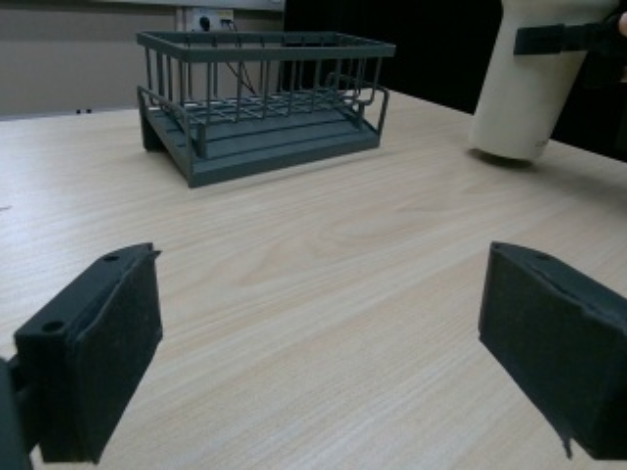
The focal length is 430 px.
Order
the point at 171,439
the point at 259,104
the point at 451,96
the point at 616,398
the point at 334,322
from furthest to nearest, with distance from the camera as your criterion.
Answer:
1. the point at 451,96
2. the point at 259,104
3. the point at 334,322
4. the point at 171,439
5. the point at 616,398

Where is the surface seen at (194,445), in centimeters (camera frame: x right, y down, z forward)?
(-4.4, 7.9, 15.5)

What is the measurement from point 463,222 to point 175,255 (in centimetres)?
22.2

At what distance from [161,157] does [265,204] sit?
0.126 metres

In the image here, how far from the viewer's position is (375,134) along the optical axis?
18.27 inches

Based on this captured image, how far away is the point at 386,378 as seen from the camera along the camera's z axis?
196 mm

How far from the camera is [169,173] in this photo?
0.355 meters

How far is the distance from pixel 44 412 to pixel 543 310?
3.48 inches

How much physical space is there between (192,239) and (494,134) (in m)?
0.336

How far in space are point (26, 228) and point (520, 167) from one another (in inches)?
18.42

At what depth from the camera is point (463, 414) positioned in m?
0.185

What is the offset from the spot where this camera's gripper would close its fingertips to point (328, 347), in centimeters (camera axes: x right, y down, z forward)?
(0.4, 4.7, 9.4)

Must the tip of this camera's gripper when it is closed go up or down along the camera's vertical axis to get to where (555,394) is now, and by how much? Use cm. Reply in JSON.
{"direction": "down", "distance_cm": 2.2}

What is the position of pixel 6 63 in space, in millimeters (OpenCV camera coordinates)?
(-950, -532, 1253)

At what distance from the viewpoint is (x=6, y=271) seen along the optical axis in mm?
222

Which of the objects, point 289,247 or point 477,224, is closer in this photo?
point 289,247

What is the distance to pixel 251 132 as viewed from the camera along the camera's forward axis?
39.1cm

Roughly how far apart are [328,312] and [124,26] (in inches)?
62.64

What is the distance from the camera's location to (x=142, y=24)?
148.7 cm

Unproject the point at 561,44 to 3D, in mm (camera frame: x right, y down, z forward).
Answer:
(209, -162, 370)

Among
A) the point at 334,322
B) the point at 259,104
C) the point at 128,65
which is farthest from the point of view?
the point at 128,65

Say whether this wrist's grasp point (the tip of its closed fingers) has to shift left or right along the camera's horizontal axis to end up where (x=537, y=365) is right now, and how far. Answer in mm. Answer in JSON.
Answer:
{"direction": "right", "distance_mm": 41}

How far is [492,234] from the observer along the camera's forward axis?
0.332 m

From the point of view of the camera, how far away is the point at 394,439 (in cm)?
17.0

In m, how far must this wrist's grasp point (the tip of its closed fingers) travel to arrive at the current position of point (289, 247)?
0.167

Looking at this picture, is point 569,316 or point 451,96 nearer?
point 569,316

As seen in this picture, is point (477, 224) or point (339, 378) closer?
point (339, 378)
